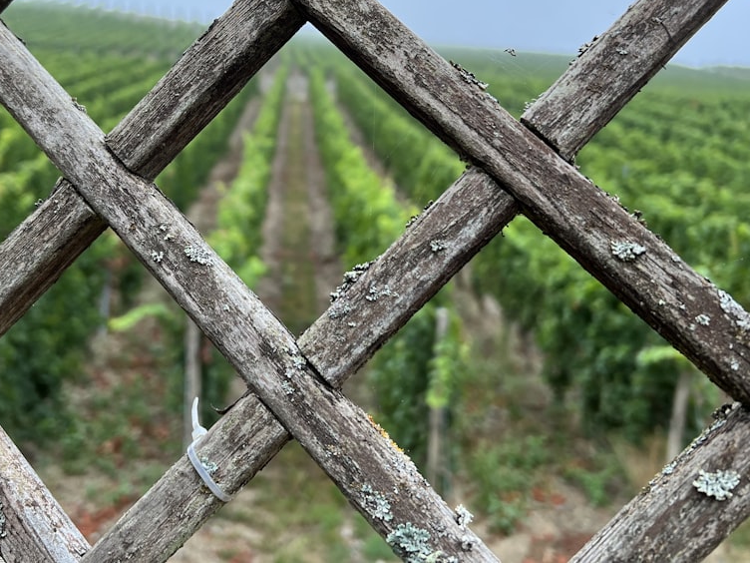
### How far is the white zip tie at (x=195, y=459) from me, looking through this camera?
0.460 m

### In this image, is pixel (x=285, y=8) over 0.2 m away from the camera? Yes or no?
yes

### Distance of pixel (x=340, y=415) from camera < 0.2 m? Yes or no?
no

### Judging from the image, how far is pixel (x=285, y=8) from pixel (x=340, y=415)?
0.193 m

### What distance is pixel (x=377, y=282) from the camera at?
0.454 m

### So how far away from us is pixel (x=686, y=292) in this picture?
0.441 m

